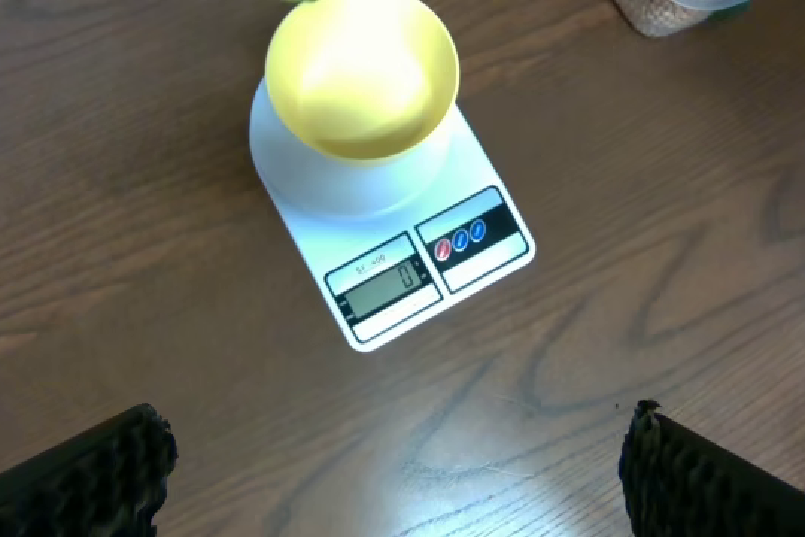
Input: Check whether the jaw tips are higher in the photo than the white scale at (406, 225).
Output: No.
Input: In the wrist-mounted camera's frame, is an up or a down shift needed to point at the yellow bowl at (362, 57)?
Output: That's a move up.
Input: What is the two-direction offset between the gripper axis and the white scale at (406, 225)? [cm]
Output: Shift 0.3 cm right and 5.2 cm down.
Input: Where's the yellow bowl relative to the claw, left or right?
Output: Left, judging by the image.
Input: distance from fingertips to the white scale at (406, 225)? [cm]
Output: approx 25.8 cm
